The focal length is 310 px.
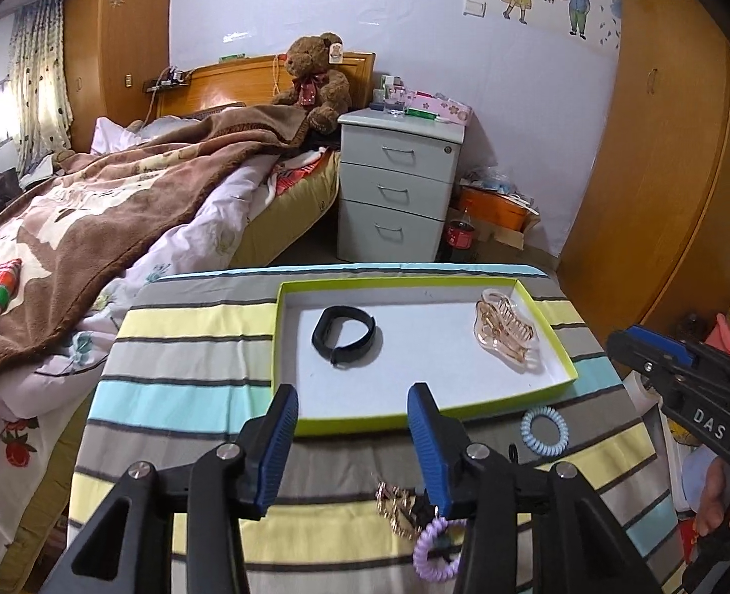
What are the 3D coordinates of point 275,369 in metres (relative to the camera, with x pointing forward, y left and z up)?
(0.237, 0.071, -0.058)

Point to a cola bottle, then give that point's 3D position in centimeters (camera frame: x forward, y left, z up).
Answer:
(458, 234), at (112.7, -35.7, 23.8)

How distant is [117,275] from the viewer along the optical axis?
0.419 m

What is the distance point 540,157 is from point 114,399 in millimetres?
1574

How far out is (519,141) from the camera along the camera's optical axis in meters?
1.138

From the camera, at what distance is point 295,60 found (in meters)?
0.897

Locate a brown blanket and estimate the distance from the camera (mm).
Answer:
(104,207), 619 mm

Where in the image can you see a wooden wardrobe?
[657, 166]

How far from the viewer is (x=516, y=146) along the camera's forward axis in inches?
45.53

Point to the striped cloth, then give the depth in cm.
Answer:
(179, 368), 25.1 cm

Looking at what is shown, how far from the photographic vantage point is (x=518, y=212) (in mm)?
1128

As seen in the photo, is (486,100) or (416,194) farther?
(486,100)

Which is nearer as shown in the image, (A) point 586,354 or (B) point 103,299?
(A) point 586,354

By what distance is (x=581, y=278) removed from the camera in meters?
1.053

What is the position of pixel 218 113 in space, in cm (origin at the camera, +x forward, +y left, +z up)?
(95.8, 56.0, 72.7)

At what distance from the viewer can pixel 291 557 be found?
0.148 metres

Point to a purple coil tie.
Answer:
(434, 550)

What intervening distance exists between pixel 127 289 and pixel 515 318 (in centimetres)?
56.6

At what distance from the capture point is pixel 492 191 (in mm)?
1179

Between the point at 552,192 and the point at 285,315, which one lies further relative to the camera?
the point at 552,192

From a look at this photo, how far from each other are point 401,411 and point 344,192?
37.60 inches

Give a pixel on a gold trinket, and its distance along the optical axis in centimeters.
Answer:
[396,507], 18.4 centimeters

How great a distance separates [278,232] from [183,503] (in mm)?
848
